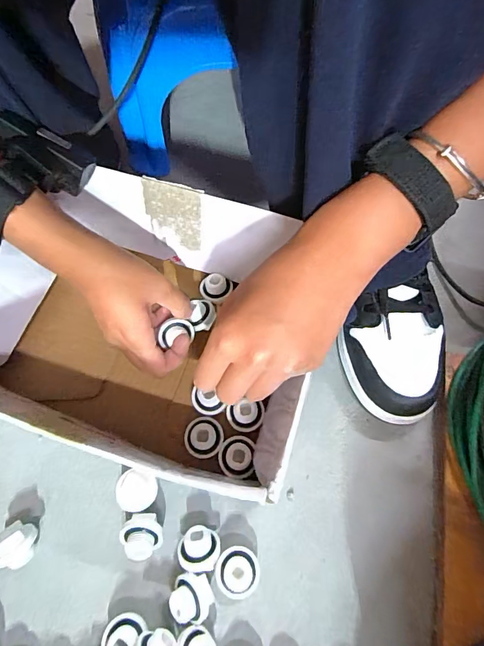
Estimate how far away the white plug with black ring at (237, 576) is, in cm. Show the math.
Endpoints: (237, 545), (237, 599)
Real size ≈ 4.2 cm
Size in pixels = 599 - 545 = 54 px
Focal length ≈ 390 px
Distance = focal length · real size / size in pixels = 390 · 4.2 / 54 = 30.3 cm
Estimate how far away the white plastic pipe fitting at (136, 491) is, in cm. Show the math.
Endpoints: (134, 469), (134, 513)
Real size ≈ 3.7 cm
Size in pixels = 513 - 469 = 44 px
Distance = focal length · real size / size in pixels = 390 · 3.7 / 44 = 32.8 cm
